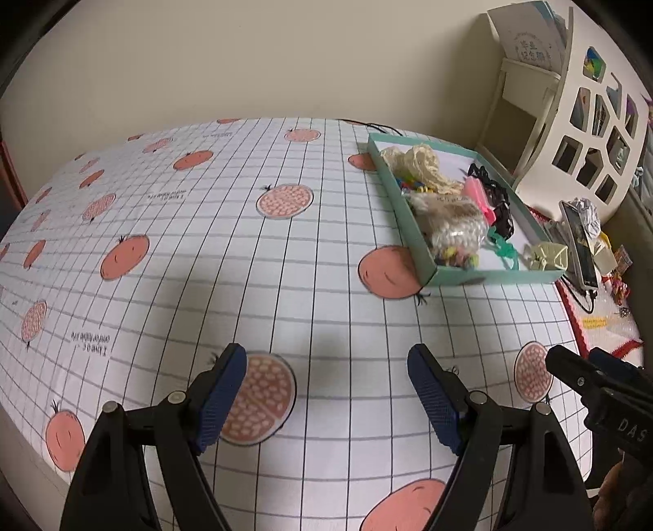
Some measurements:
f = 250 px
Operator: camera to the point at (x=361, y=237) distance pls
Report lengths in inches.
Robot: 9.8 inches
Operator: camera to the point at (x=344, y=168) distance pls
Report lengths in inches.
Robot: 13.2 inches
Operator: camera to the point at (x=201, y=352) distance pls
Report lengths in inches.
Robot: 6.6 inches
Operator: camera to the point at (x=164, y=370) distance pls
Report lengths in inches.
Robot: 6.1 inches
Operator: camera to the point at (x=127, y=195) distance pls
Report lengths in inches.
Robot: 11.1 inches
Operator: camera to the point at (x=457, y=88) distance pls
Report lengths in inches.
Robot: 16.5 inches
Operator: What depth would a depth sensor at the camera report for the point at (x=249, y=404)? Report lengths in inches.
Robot: 5.9 inches
